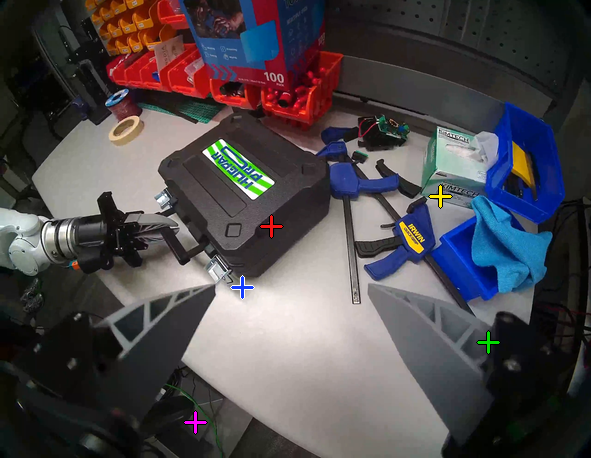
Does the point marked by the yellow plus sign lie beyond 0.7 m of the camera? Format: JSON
{"estimate": false}

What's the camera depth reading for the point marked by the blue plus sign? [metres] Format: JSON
{"estimate_m": 0.376}

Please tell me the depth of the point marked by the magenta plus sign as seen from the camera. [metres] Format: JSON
{"estimate_m": 0.865}

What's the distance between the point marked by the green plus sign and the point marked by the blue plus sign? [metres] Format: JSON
{"estimate_m": 0.360}

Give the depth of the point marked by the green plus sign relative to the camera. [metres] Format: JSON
{"estimate_m": 0.052}

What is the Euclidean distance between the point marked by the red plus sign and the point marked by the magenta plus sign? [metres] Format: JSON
{"estimate_m": 1.131}

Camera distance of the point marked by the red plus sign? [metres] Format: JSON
{"estimate_m": 0.308}

